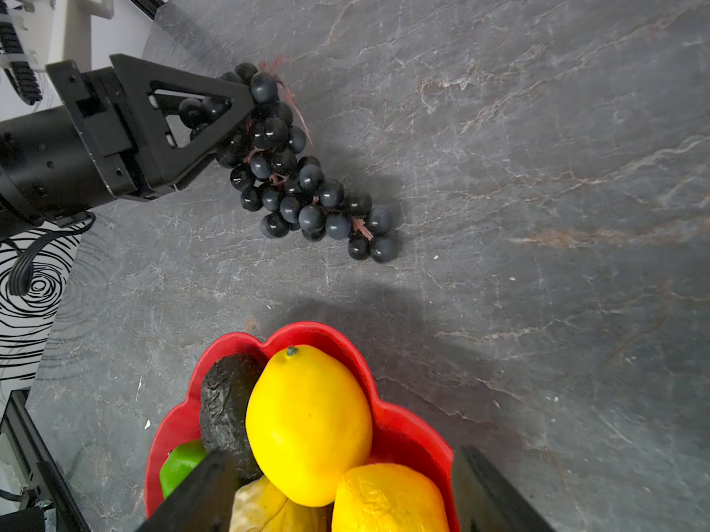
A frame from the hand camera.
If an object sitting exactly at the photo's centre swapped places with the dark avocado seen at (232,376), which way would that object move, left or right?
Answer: left
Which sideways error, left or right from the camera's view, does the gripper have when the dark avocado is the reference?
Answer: right
